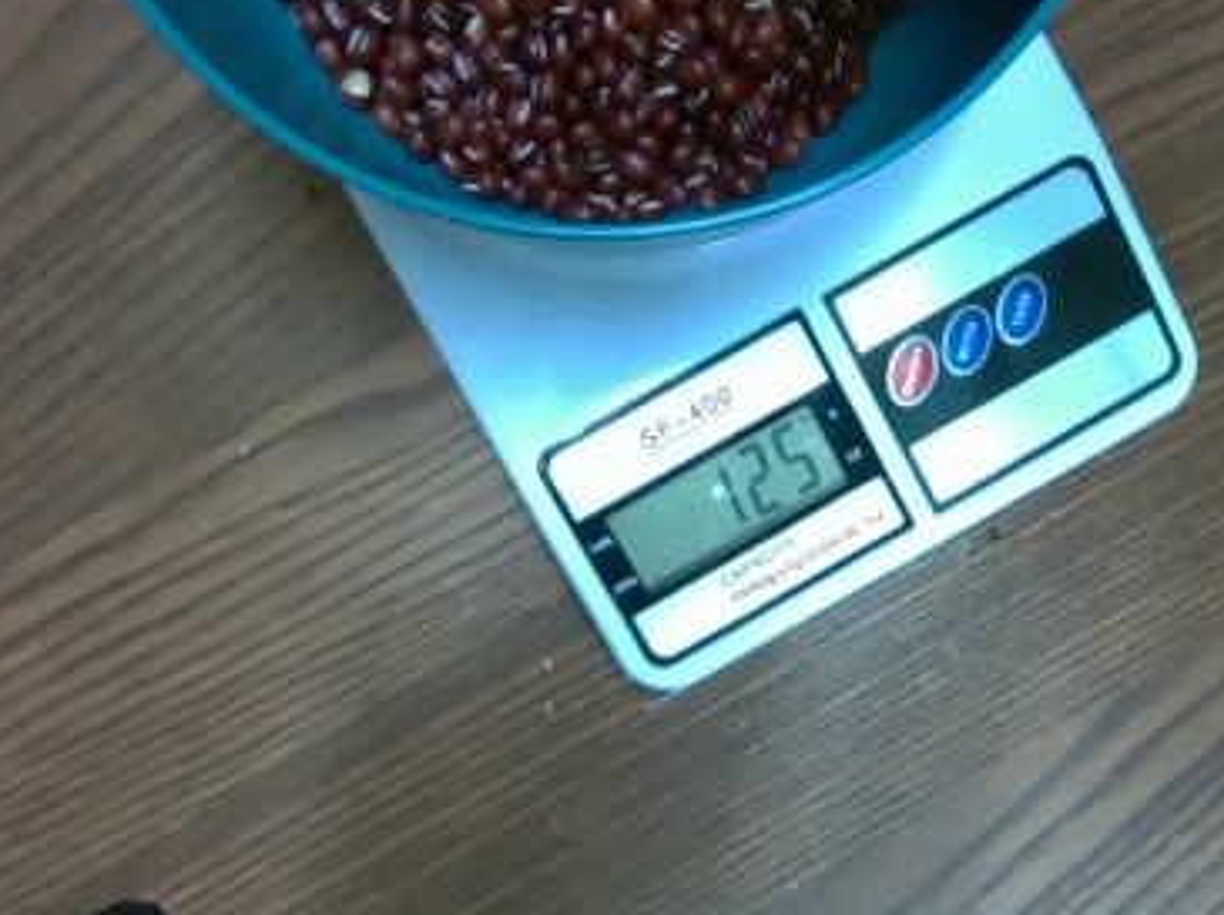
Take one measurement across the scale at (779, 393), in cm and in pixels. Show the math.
Real size ~ 15.0 cm
Edge pixels: (500, 451), (1087, 121)
Size in the image = sqrt((1087 - 500)**2 + (451 - 121)**2) = 673 px
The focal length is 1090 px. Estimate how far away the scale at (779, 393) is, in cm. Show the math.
Distance = focal length * real size / size in the image = 1090 * 15.0 / 673 = 24.3 cm
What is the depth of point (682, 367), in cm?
23.9
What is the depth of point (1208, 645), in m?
0.267
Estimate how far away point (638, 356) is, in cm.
23.8
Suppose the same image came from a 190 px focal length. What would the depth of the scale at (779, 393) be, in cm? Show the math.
Distance = focal length * real size / size in the image = 190 * 15.0 / 673 = 4.2 cm
